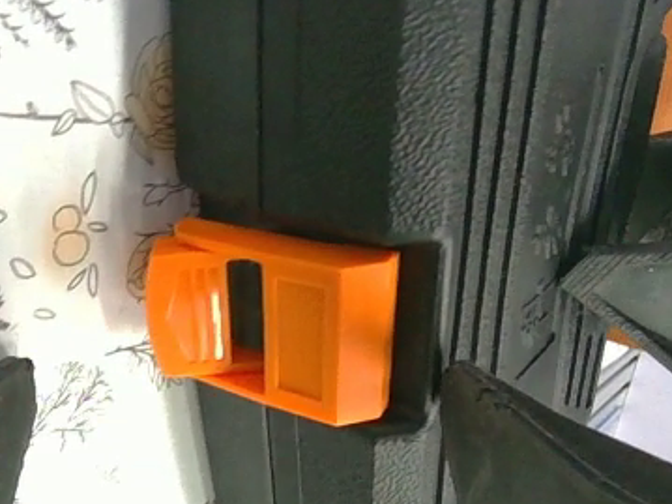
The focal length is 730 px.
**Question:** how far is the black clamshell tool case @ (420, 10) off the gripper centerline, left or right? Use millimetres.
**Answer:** Something like 30 millimetres to the right.

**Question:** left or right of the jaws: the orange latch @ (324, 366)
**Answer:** Hmm, right.

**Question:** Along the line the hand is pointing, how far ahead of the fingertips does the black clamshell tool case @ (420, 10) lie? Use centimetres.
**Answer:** Around 2.3 centimetres to go.

